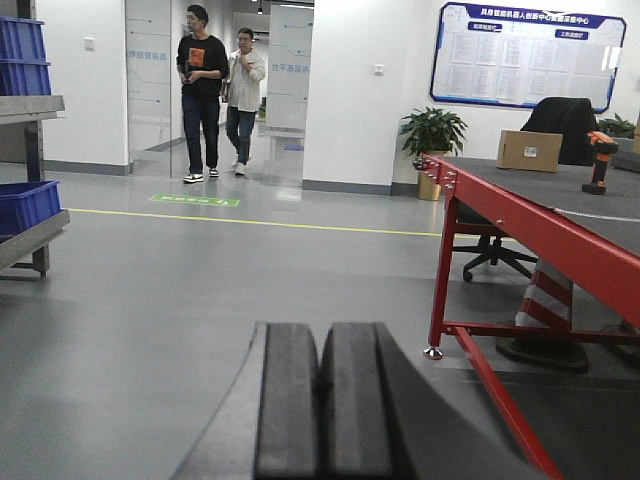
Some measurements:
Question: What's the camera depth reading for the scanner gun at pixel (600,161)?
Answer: approx. 1.45 meters

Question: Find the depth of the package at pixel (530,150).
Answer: approx. 1.92 meters

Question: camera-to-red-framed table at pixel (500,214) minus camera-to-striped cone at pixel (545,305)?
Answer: approx. -0.57 meters

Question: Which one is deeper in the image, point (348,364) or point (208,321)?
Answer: point (208,321)

